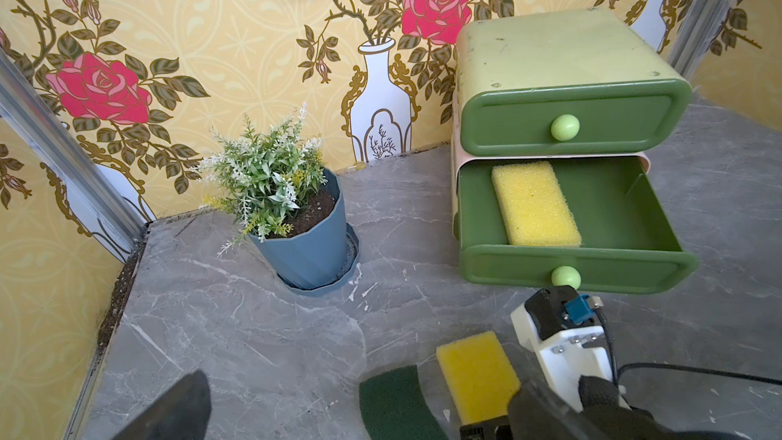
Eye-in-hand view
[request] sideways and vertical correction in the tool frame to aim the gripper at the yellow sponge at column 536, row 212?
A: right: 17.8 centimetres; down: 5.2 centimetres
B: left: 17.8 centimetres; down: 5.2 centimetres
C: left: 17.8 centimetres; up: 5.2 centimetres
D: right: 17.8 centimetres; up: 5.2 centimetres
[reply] A: right: 17.8 centimetres; down: 5.2 centimetres
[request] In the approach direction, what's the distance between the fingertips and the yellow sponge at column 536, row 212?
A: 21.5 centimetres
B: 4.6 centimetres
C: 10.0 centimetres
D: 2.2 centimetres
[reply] A: 21.5 centimetres
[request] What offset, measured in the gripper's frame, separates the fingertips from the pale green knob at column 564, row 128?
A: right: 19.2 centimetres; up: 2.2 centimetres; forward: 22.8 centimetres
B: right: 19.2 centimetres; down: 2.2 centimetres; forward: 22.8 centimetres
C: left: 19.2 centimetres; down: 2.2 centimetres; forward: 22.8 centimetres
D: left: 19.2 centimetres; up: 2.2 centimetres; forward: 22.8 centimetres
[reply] A: right: 19.2 centimetres; up: 2.2 centimetres; forward: 22.8 centimetres
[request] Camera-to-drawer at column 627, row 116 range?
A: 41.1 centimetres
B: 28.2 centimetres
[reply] B: 28.2 centimetres
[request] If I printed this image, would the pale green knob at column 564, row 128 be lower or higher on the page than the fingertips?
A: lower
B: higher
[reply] B: higher
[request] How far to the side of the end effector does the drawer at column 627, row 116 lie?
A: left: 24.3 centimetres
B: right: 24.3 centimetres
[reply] B: right: 24.3 centimetres
